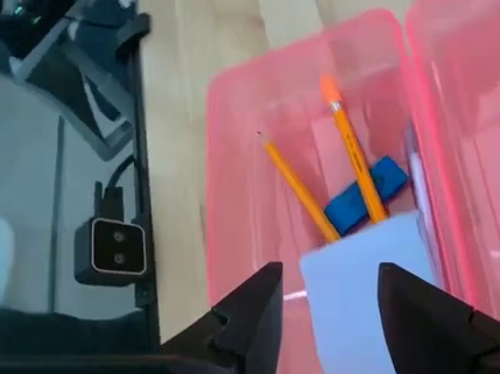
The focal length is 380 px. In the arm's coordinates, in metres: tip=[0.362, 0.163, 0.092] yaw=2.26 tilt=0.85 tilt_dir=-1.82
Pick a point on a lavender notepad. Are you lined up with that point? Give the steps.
Lavender notepad: at (366, 296)
Spot straight below the gripper: (431, 297)
Gap right in the image ≈ -0.023 m
Gap up in the image ≈ 0.000 m
Image right, in the arm's axes = (cos(yaw), sin(yaw)) = (cos(2.26), sin(2.26)) = (-0.636, 0.772)
Image up, in the arm's axes = (-sin(yaw), cos(yaw)) = (-0.772, -0.636)
Move = gap right × image right + gap up × image up = -0.023 × (-0.636, 0.772) + 0.000 × (-0.772, -0.636) = (0.015, -0.018) m
Target = tip + move = (0.362, 0.163) + (0.015, -0.018) = (0.377, 0.145) m
Length of the move = √(0.015² + (-0.018)²) = 0.023 m
Lined up (within 0.02 m)? 0.023 ≥ 0.02, so no
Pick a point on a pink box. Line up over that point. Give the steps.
Pink box: at (314, 70)
Spot straight below the gripper: (431, 297)
Gap right in the image ≈ -0.064 m
Gap up in the image ≈ 0.159 m
Image right, in the arm's axes = (cos(yaw), sin(yaw)) = (cos(2.26), sin(2.26)) = (-0.636, 0.772)
Image up, in the arm's axes = (-sin(yaw), cos(yaw)) = (-0.772, -0.636)
Move = gap right × image right + gap up × image up = -0.064 × (-0.636, 0.772) + 0.159 × (-0.772, -0.636) = (-0.082, -0.151) m
Target = tip + move = (0.362, 0.163) + (-0.082, -0.151) = (0.280, 0.012) m
Length of the move = √((-0.082)² + (-0.151)²) = 0.172 m
Already lined up (within 0.02 m)? 0.172 ≥ 0.02, so no
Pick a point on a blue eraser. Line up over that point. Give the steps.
Blue eraser: at (391, 178)
Spot straight below the gripper: (431, 297)
Gap right in the image ≈ -0.013 m
Gap up in the image ≈ 0.064 m
Image right, in the arm's axes = (cos(yaw), sin(yaw)) = (cos(2.26), sin(2.26)) = (-0.636, 0.772)
Image up, in the arm's axes = (-sin(yaw), cos(yaw)) = (-0.772, -0.636)
Move = gap right × image right + gap up × image up = -0.013 × (-0.636, 0.772) + 0.064 × (-0.772, -0.636) = (-0.041, -0.051) m
Target = tip + move = (0.362, 0.163) + (-0.041, -0.051) = (0.321, 0.112) m
Length of the move = √((-0.041)² + (-0.051)²) = 0.065 m
Already lined up (within 0.02 m)? 0.065 ≥ 0.02, so no
